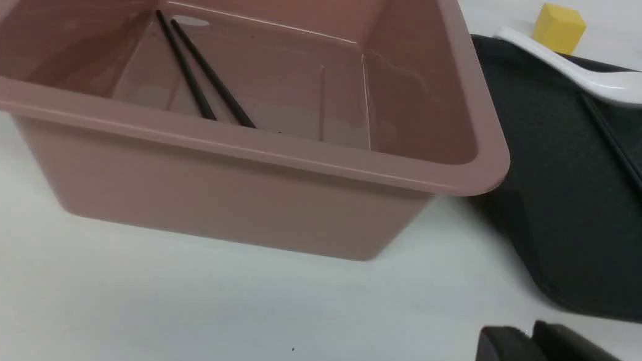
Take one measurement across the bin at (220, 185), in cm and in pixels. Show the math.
True size ≈ 20.1 cm
Opposite edges: (18, 130), (501, 130)
Apparent size = 501 − 18 = 483 px
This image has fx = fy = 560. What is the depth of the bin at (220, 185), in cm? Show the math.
Distance from the camera = focal length × true size / apparent size = 560 × 20.1 / 483 = 23.3 cm
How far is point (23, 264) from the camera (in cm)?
25.3
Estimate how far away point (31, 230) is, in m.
0.268
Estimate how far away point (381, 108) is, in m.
0.396
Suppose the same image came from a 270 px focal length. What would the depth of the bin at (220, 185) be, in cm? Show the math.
Distance from the camera = focal length × true size / apparent size = 270 × 20.1 / 483 = 11.2 cm
